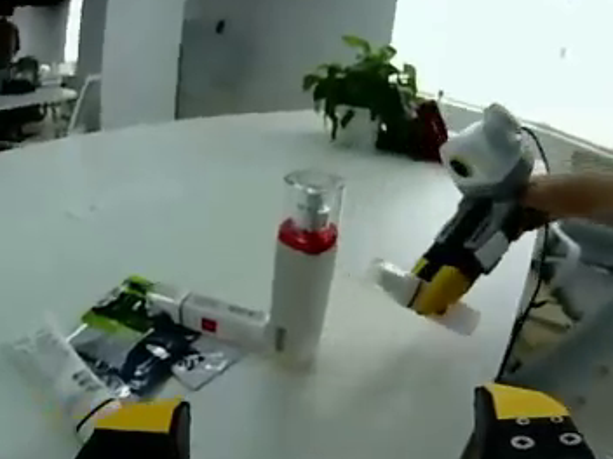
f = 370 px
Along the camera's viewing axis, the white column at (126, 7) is 220 centimetres out.
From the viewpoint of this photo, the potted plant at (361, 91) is 104 centimetres away.
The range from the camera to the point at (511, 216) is 29 centimetres.
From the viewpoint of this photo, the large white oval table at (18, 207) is 50 centimetres away.
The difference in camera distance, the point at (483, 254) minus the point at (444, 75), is -200 centimetres.
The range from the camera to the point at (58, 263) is 39 centimetres.
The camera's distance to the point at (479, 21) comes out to 200 centimetres.
